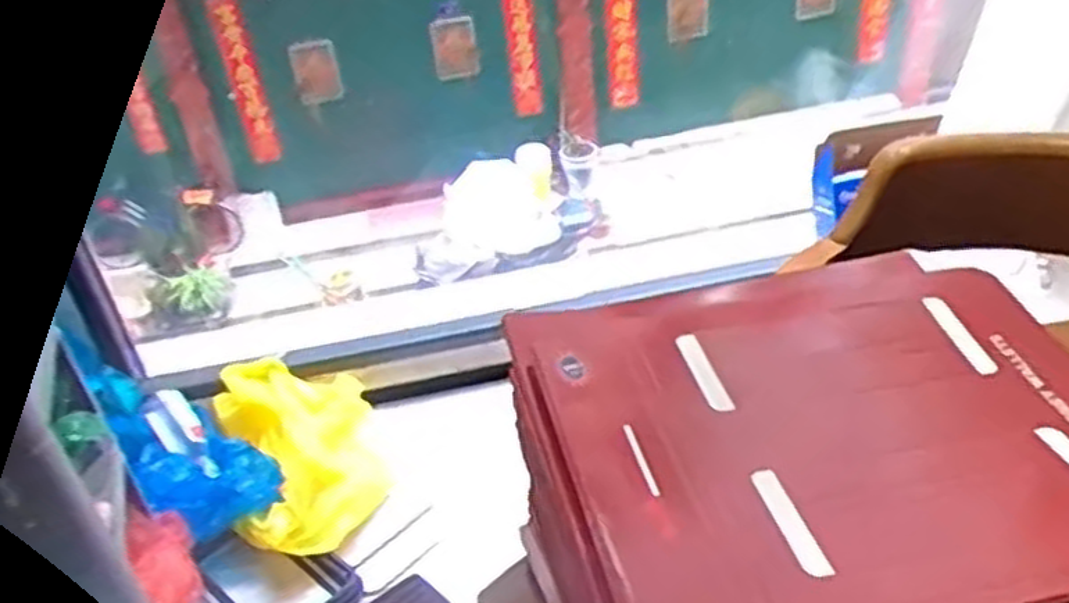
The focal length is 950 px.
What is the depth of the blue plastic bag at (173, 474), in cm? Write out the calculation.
Edges: (85, 377), (266, 509)
Real span ≈ 36.0 cm
Span in the image = √((266 − 85)² + (509 − 377)²) = 224 px
Depth = focal length × real span / span in the image = 950 × 36.0 / 224 = 152.7 cm
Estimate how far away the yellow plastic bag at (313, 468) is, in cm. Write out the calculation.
Edges: (277, 358), (277, 552)
Real span ≈ 32.0 cm
Span in the image = 552 − 358 = 194 px
Depth = focal length × real span / span in the image = 950 × 32.0 / 194 = 156.7 cm
